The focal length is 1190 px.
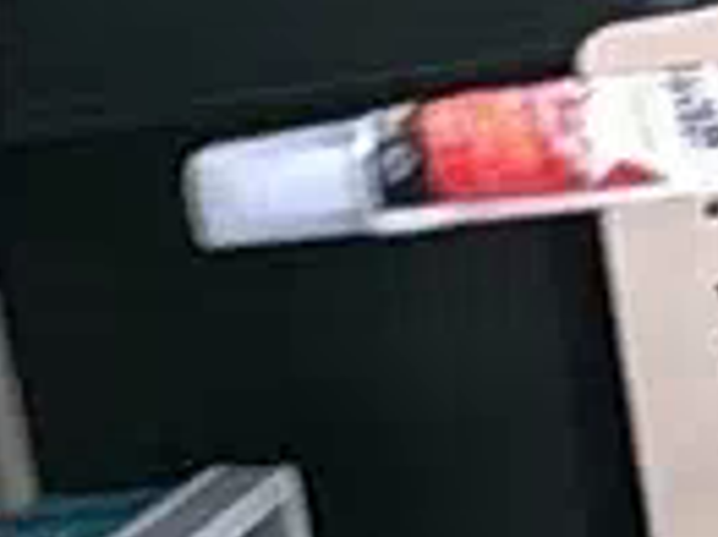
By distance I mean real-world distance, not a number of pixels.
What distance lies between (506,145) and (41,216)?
0.26 meters

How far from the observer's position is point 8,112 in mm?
521

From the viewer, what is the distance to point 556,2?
458 millimetres

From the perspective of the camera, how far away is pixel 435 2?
1.544 ft

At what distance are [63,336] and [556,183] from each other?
26.9cm

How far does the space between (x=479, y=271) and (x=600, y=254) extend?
1.91 inches

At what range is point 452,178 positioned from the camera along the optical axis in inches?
13.19

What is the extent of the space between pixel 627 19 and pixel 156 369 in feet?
0.79

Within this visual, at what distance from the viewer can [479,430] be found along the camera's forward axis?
477 mm

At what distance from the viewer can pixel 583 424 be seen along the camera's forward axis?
0.47 meters

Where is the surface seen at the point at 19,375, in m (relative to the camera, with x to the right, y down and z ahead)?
(-0.139, 0.045, 0.533)

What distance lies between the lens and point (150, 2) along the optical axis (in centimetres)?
50.1

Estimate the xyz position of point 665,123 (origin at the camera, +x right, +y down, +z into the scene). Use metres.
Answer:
(0.085, -0.040, 0.319)

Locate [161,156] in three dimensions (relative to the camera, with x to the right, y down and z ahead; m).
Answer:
(-0.077, -0.046, 0.503)

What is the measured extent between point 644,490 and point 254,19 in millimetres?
245

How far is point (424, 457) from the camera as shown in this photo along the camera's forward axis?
0.49 meters

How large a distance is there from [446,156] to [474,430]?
0.17m

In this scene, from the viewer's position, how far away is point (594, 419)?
0.46 meters
